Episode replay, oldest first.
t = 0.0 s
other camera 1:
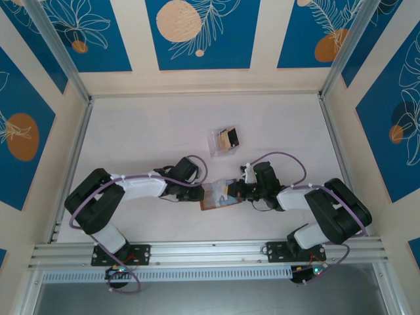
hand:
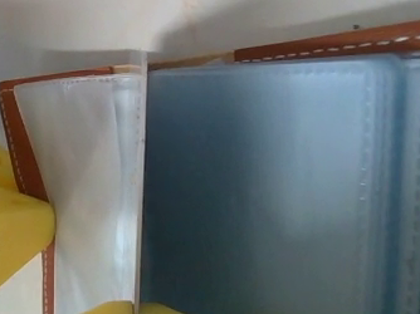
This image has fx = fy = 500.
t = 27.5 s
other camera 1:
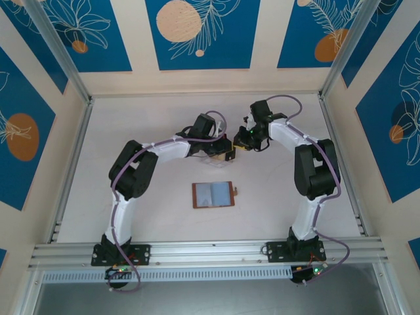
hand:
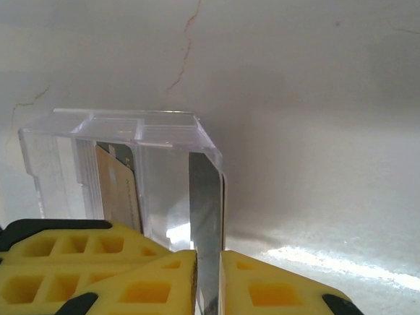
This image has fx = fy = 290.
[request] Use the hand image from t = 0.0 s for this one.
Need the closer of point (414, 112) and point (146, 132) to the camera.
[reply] point (414, 112)
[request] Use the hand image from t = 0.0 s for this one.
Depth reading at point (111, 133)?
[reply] 13.6 centimeters
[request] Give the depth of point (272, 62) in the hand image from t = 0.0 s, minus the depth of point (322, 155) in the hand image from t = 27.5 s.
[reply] -3.8 centimeters
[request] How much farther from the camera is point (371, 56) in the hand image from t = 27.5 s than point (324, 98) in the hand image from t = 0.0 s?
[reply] 2.7 centimeters
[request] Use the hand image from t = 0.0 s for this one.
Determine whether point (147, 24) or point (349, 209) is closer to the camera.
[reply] point (349, 209)
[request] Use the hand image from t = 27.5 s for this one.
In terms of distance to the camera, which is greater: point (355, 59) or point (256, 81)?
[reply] point (256, 81)
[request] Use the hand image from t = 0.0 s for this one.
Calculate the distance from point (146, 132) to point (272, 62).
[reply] 4.2 centimeters
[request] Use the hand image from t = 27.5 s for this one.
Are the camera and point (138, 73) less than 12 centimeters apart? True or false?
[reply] false
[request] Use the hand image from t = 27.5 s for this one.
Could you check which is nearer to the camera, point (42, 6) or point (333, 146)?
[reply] point (333, 146)
